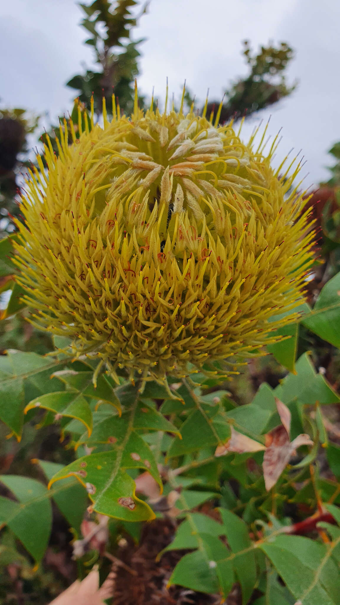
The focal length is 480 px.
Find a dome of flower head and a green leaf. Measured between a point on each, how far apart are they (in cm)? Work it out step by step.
Dome of flower head: at (160, 243), depth ≈ 15.8 cm
Green leaf: at (115, 465), depth ≈ 15.5 cm
Offset across the image ≈ 7.4 cm
Depth offset = 15.8 − 15.5 = 0.3 cm
Total distance = √(offset across the image² + depth offset²) = √(7.4² + 0.3²) = 7.4 cm
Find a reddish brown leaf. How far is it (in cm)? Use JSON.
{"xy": [279, 453], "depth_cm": 18.7}
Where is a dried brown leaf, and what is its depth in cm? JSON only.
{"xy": [238, 445], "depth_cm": 18.5}
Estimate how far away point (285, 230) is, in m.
0.175
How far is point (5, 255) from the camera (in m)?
0.204
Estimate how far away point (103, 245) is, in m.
0.157
